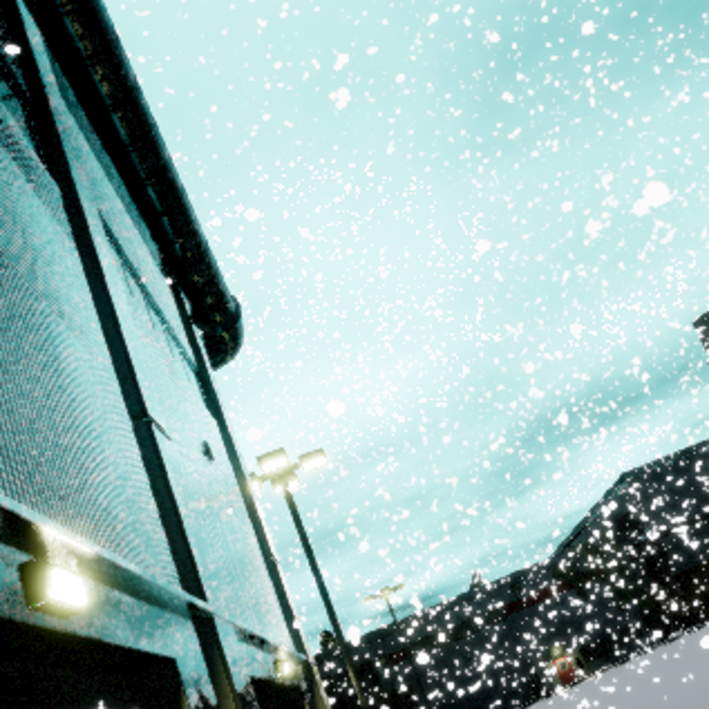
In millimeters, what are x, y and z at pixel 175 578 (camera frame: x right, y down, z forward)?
(-1905, 2459, 7815)

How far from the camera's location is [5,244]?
7.08m

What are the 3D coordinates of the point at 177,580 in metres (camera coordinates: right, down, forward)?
(-1.90, 2.50, 7.87)

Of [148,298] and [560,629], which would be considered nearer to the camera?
[148,298]

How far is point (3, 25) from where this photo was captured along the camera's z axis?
1157cm

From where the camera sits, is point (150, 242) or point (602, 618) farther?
point (602, 618)

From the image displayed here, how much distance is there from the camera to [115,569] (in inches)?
212

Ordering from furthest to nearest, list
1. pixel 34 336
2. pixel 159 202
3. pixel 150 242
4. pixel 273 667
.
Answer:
pixel 150 242, pixel 159 202, pixel 273 667, pixel 34 336

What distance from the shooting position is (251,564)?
13.8 metres

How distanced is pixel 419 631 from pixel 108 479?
193ft

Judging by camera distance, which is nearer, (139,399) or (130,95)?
(139,399)

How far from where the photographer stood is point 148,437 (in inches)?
345

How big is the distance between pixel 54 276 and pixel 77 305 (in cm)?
51

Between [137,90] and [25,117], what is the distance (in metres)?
2.42

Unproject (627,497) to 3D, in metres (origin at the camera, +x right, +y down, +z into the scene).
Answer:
(26.16, 13.70, 64.37)

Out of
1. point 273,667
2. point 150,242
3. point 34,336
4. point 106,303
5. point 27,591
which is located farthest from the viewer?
point 150,242

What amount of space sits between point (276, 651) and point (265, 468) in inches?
256

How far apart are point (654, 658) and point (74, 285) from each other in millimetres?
50037

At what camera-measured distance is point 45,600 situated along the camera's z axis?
435 centimetres

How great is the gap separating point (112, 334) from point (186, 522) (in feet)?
8.32

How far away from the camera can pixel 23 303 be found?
6842 millimetres

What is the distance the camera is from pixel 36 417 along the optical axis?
5.89m

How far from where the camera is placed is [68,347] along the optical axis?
7626 millimetres
